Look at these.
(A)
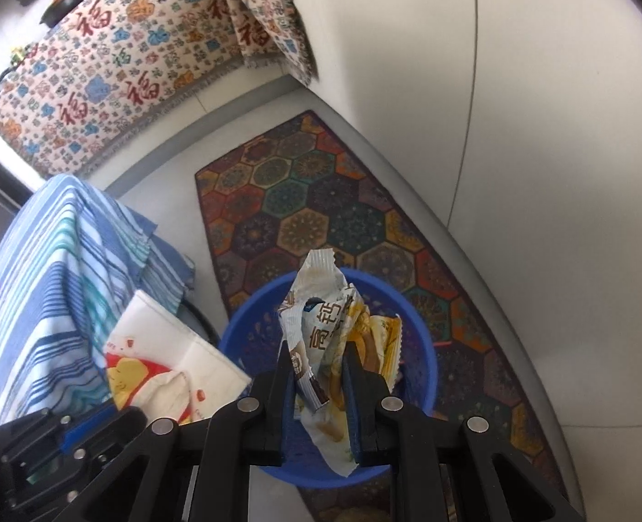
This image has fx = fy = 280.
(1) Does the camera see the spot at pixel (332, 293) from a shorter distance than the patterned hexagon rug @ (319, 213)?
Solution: Yep.
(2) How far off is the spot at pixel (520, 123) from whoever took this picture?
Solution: Approx. 203 millimetres.
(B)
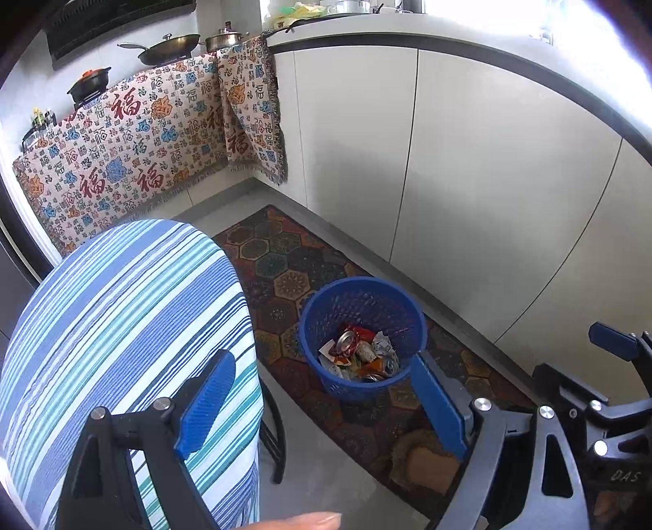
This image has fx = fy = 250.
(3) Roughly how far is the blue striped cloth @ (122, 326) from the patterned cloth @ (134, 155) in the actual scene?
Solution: Approx. 858 millimetres.
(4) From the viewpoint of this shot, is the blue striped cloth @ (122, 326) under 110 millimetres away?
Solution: Nope.
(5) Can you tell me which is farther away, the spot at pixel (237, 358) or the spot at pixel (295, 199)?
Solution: The spot at pixel (295, 199).
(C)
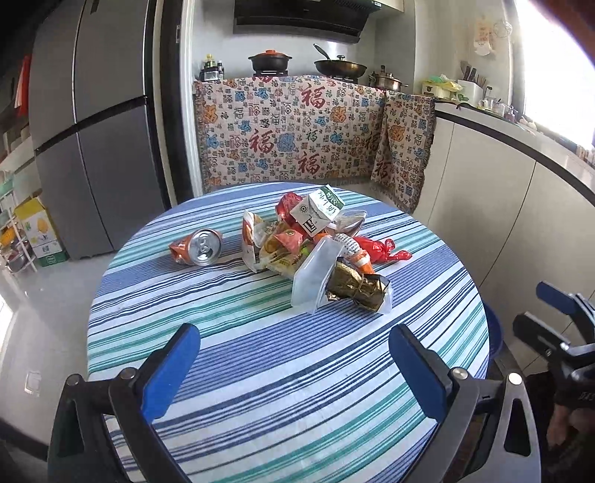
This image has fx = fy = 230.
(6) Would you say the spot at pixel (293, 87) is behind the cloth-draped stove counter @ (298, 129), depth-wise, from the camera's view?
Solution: Nope.
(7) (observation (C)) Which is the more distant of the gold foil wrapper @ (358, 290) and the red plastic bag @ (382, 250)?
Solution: The red plastic bag.
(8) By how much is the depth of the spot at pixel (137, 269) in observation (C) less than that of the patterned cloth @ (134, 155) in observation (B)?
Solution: 373 millimetres.
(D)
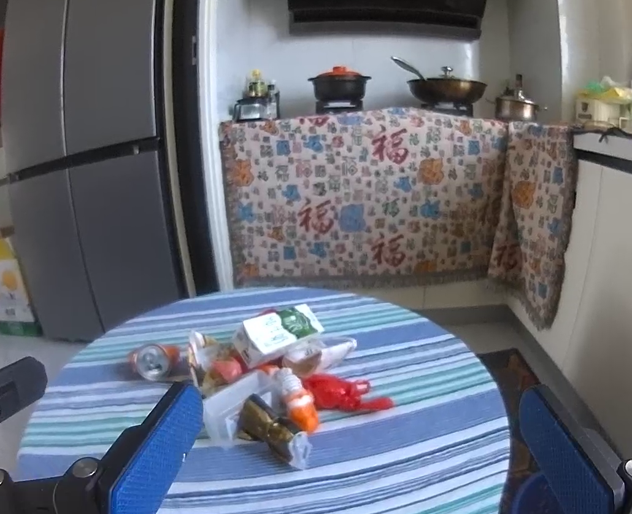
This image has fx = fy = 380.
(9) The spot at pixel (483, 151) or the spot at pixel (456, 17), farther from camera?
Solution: The spot at pixel (456, 17).
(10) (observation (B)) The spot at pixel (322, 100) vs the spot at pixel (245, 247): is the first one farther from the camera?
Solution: Nope.
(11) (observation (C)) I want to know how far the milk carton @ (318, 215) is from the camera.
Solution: Approx. 289 millimetres.
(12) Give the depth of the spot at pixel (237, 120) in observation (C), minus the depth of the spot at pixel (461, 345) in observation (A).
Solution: 400 millimetres.
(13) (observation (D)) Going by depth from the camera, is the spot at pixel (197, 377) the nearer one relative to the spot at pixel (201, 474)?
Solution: Nope.
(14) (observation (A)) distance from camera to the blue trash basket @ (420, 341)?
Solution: Approx. 292 millimetres.
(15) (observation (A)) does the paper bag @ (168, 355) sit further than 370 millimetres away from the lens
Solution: Nope.
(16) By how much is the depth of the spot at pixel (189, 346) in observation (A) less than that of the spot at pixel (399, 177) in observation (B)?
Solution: 404 millimetres.
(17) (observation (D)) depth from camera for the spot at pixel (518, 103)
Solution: Approx. 1097 millimetres.
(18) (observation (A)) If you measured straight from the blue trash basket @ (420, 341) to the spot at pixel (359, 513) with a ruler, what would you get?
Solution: Approx. 367 millimetres.
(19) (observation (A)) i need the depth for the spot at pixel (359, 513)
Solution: Approx. 352 millimetres.
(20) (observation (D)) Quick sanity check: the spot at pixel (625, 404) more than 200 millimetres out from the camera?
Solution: Yep.
